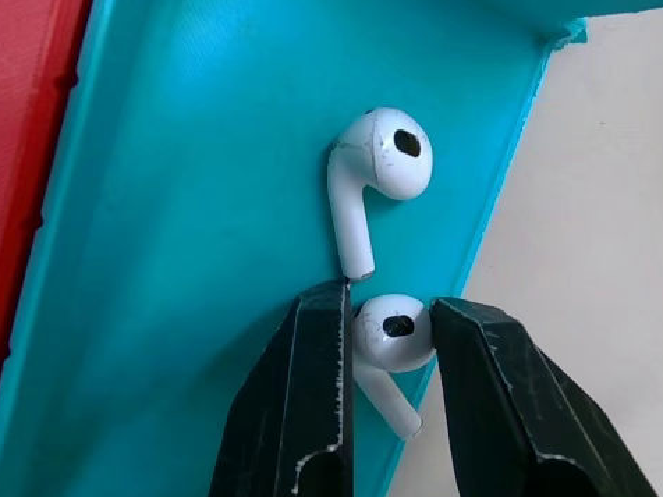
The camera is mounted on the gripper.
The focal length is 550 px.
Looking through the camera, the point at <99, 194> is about eight centimetres away.
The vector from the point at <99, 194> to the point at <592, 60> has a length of nine centimetres.
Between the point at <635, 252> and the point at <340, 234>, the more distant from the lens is the point at <635, 252>.
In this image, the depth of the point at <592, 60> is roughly eleven centimetres.
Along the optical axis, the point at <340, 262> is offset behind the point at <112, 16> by three centimetres.
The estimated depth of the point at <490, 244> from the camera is eleven centimetres.
